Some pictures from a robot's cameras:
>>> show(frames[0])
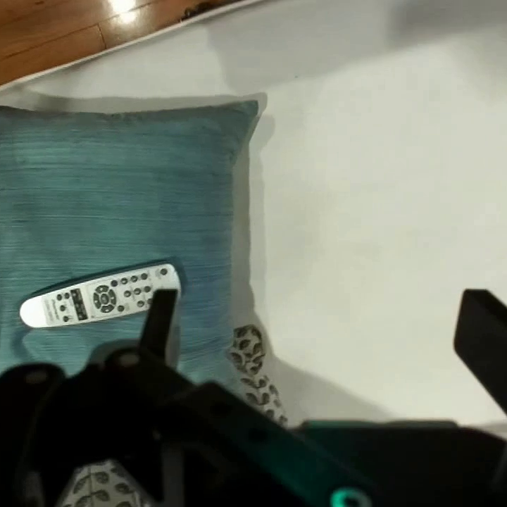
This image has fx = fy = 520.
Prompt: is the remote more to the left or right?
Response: Left

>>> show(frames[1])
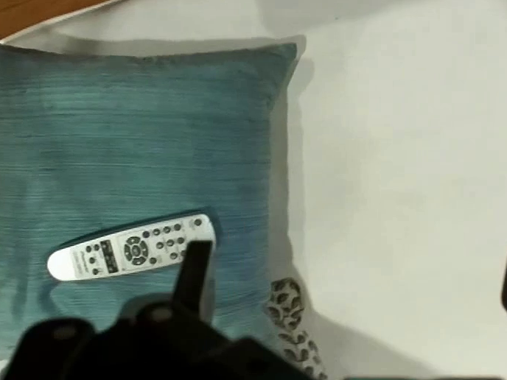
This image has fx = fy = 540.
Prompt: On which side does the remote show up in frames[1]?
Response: Left

